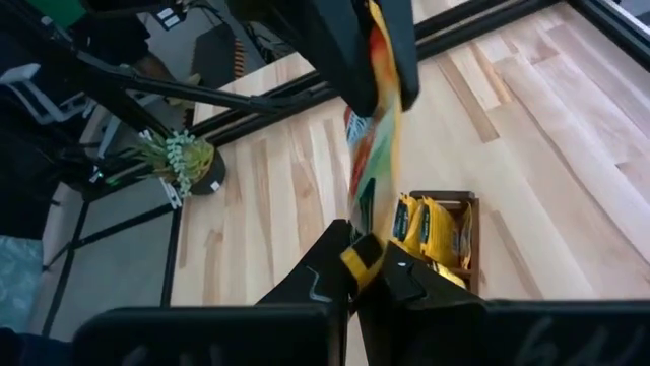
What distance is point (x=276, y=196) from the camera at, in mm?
The range from the camera to point (x=276, y=196) is 543 mm.
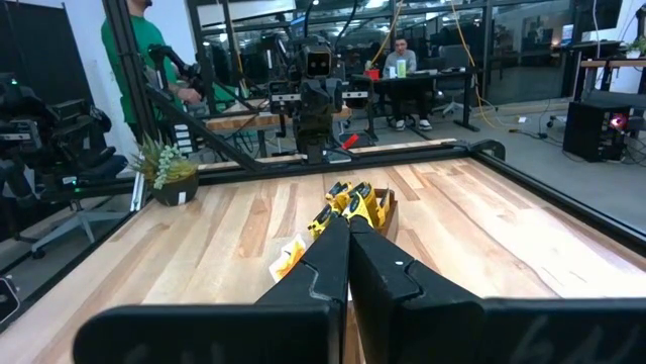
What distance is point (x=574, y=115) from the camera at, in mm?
The range from the camera to point (x=574, y=115) is 3210 mm.
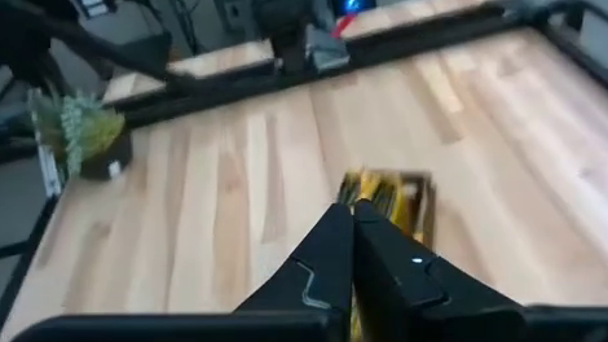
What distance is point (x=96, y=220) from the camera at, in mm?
The range from the camera to point (x=96, y=220) is 544 mm.
